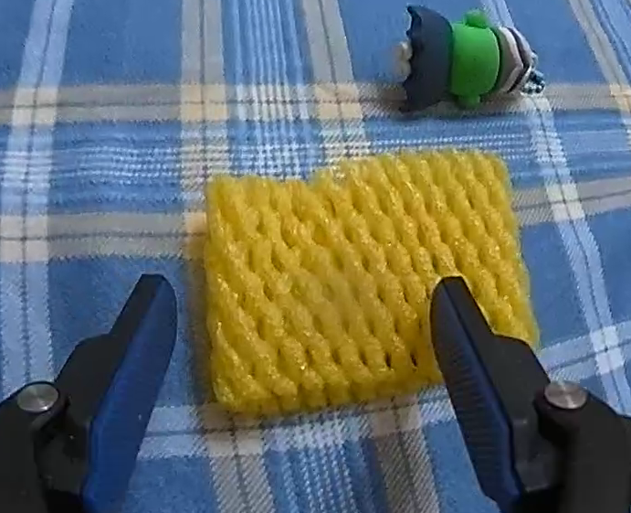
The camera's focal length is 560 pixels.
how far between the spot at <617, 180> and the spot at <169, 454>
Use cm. 15.8 centimetres.
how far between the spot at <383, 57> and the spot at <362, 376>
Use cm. 9.9 centimetres.
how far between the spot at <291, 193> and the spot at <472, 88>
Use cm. 6.8 centimetres.
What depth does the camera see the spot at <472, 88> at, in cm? 15.6 centimetres.
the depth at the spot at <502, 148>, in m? 0.163 metres.
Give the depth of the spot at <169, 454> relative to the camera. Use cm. 12.0 centimetres.
